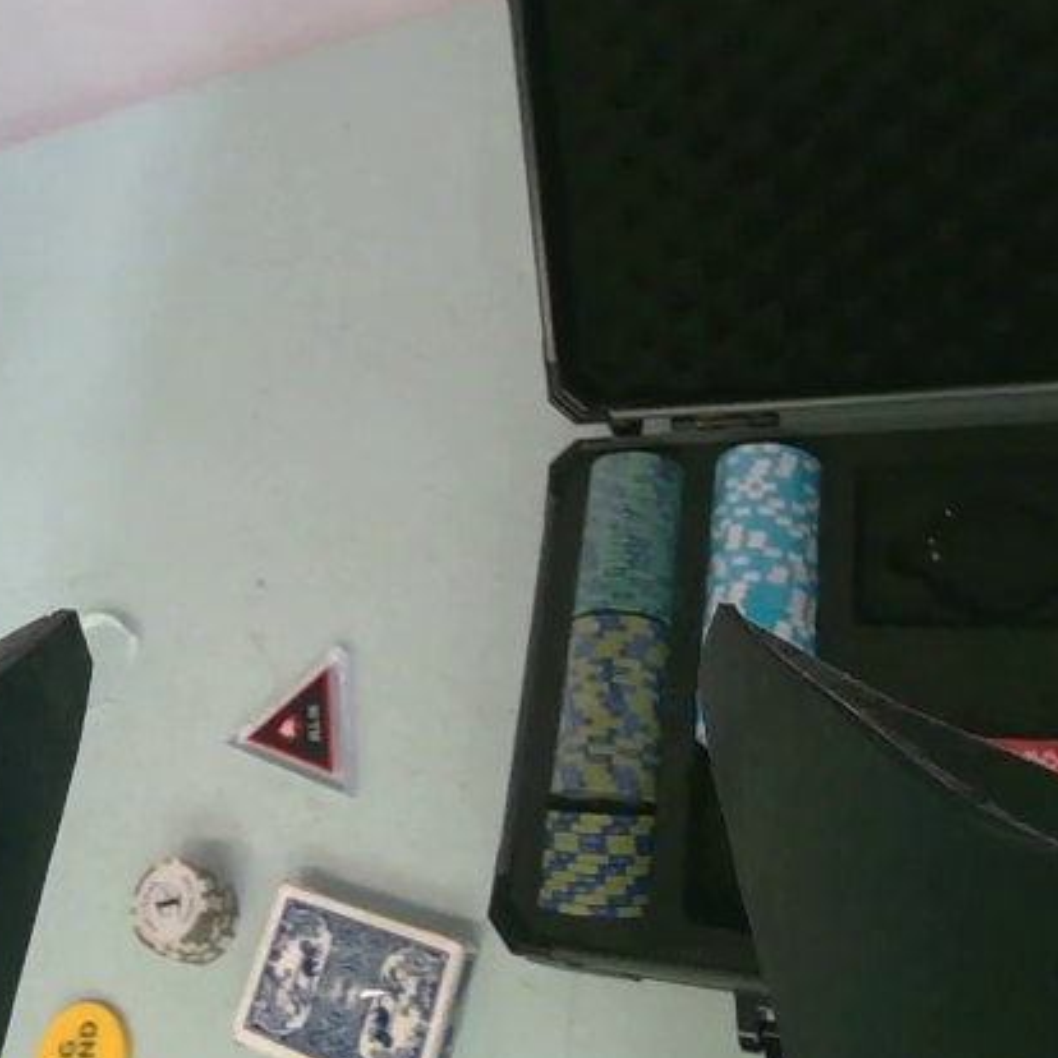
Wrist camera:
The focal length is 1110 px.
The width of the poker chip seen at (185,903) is 0.046 metres.
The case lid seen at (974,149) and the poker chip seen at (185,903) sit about 0.436 metres from each other.
